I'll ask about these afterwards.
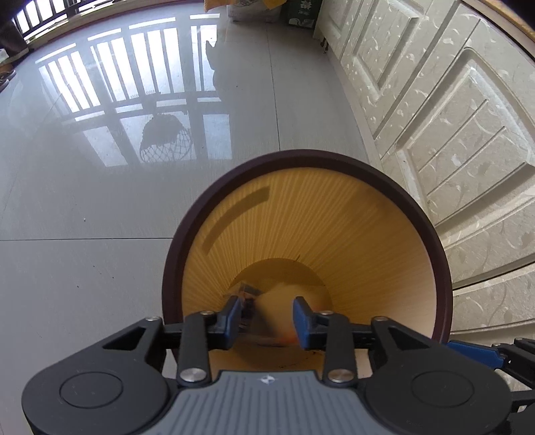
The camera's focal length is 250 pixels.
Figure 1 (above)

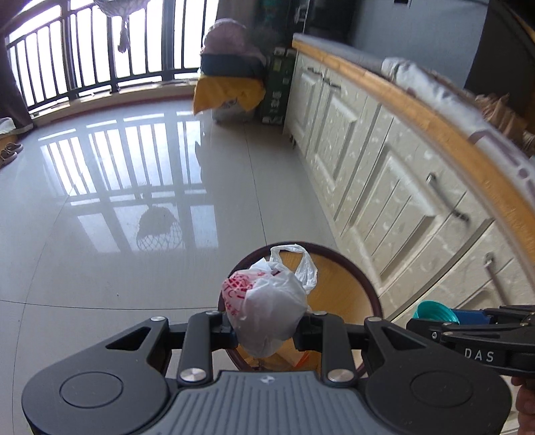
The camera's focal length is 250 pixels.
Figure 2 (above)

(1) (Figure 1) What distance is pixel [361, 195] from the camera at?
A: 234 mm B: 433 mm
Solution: A
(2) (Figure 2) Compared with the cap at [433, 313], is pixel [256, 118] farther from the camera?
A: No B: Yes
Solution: B
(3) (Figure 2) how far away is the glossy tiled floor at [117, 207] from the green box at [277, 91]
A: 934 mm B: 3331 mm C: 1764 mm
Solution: A
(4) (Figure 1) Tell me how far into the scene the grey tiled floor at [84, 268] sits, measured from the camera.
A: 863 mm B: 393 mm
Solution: B
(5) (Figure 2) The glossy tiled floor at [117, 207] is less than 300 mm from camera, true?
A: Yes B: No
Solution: B
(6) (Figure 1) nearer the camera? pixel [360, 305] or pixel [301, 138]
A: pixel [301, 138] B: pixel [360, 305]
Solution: B
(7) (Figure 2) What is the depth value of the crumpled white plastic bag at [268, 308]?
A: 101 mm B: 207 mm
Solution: A
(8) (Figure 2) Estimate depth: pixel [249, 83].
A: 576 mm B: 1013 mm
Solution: B
